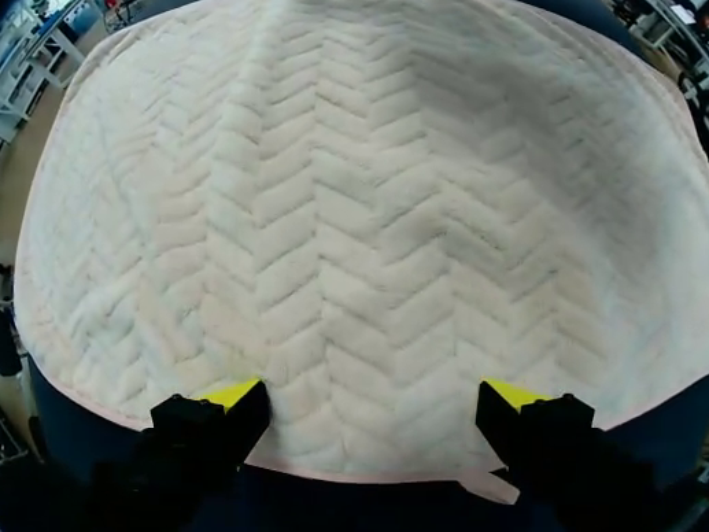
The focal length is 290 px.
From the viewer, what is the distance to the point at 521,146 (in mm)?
123

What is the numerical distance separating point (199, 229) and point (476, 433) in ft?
0.502

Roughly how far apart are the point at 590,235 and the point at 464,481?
140mm

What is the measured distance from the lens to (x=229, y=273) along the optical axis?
11.5cm

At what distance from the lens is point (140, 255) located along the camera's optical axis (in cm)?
11.7

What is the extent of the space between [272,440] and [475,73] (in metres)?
0.214

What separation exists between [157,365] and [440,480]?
14.2 centimetres

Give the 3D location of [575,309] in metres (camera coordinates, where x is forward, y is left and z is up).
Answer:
(0.110, -0.107, -0.020)

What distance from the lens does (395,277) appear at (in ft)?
0.374

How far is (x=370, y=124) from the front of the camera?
12.4cm

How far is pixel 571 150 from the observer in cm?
12.3

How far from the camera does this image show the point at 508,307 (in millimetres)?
111

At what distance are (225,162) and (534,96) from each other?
176 mm

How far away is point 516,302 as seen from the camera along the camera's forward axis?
11.2cm

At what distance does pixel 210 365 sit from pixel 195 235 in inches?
2.28

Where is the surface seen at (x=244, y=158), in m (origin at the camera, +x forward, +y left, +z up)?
(0.122, 0.051, 0.050)

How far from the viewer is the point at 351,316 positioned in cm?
11.2

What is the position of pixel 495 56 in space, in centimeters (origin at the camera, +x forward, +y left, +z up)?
(13.2, -8.7, 13.4)
